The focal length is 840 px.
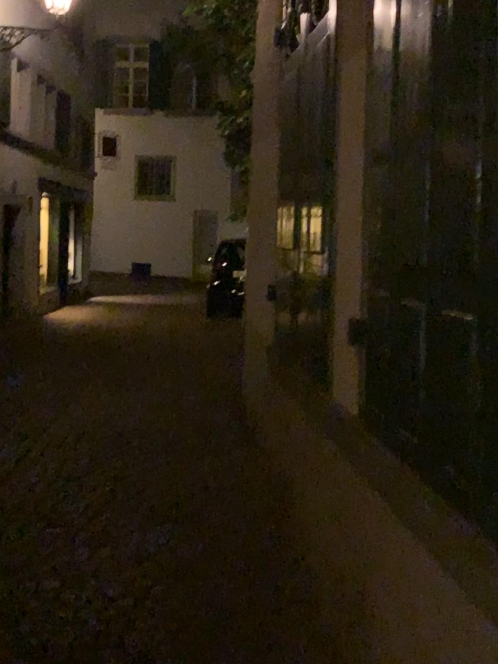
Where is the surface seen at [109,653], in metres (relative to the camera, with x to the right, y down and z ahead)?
(-0.50, 1.15, 3.14)

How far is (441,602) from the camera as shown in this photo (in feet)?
6.99

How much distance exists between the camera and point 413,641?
2328mm

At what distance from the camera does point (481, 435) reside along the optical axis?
1918mm

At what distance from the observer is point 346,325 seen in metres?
3.18

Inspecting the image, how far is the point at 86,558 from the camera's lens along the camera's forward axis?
3981 millimetres

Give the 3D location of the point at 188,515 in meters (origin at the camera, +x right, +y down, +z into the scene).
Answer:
(-0.32, 0.97, 4.57)

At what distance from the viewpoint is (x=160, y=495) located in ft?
16.0

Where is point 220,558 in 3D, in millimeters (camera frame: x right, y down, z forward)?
(-130, 1043, 3989)

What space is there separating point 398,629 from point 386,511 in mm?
334

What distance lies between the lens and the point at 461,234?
2043 mm

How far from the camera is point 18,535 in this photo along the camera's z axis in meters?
4.26

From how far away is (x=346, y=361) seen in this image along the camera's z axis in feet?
10.4
